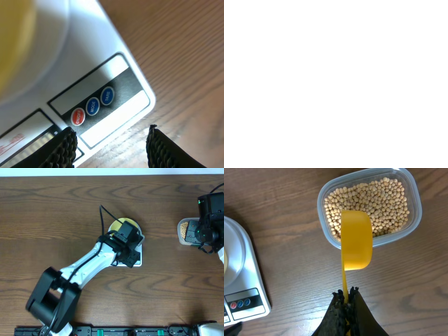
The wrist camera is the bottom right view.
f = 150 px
sensor-to-point at (229, 175) distance = 316 millimetres
lens-to-point at (324, 256) distance = 313 millimetres
farther target (the point at (432, 181), the point at (240, 329)) = the point at (432, 181)
farther from viewpoint the point at (348, 204) vs the point at (408, 285) = the point at (408, 285)
the point at (408, 285)–the point at (292, 318) distance = 251 millimetres
the point at (292, 318) distance from lens = 320 millimetres
